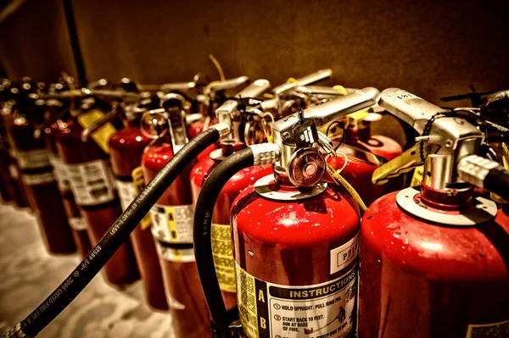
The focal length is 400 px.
**What's the straight distance from the yellow inspection tag located at (137, 191) over to the red fire extinguisher tank located at (126, 190)? In cm, please. Digits only.**
6.5

**I'm wondering how far the extinguisher handle lever located at (304, 80) is from the fire extinguisher located at (239, 181). In cm, please. Digits only.**
22.1

**Depth to the extinguisher handle lever located at (304, 80), please. In cm, please. Digits only.**
68.4

**Which object, the red fire extinguisher tank located at (126, 190) or the fire extinguisher located at (239, 181), has more distance to the camera?**
red fire extinguisher tank

